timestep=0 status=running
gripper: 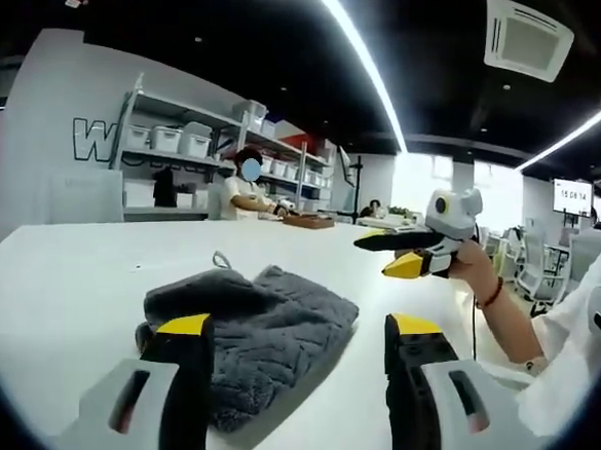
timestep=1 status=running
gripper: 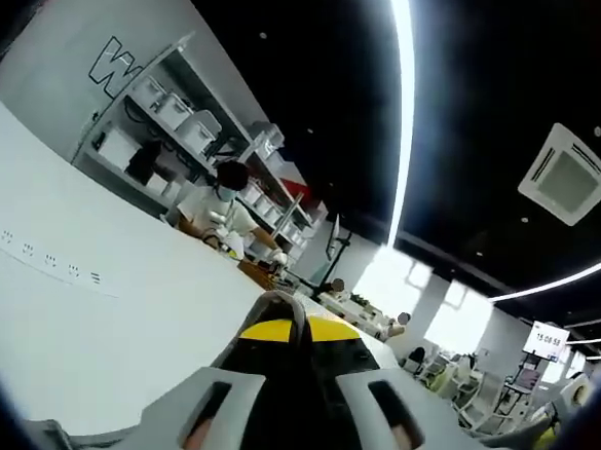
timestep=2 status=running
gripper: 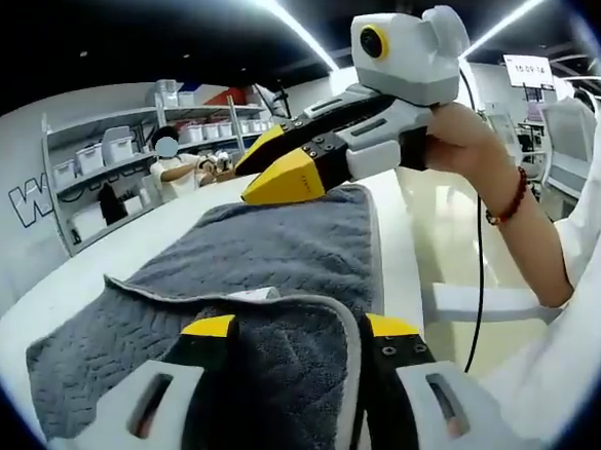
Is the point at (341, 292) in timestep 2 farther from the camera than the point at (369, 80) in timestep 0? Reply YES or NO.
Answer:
NO
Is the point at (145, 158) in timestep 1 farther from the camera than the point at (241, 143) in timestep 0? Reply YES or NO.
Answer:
NO
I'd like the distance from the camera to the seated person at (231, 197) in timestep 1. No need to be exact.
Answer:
1.5 m
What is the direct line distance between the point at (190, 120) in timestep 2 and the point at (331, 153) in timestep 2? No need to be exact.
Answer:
3.6 m
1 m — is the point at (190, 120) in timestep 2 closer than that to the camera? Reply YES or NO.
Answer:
NO
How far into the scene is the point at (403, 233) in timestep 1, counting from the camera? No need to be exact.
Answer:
4.6 m
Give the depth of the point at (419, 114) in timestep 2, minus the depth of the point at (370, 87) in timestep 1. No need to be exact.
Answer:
-1.8 m
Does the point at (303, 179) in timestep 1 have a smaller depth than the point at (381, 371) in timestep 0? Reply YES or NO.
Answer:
NO
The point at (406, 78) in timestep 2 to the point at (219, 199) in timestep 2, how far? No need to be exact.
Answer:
0.7 m
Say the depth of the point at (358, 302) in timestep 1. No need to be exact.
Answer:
3.5 m
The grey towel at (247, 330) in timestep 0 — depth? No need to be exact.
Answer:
0.2 m
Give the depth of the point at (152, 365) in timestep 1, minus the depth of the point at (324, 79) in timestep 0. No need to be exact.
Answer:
-2.6 m
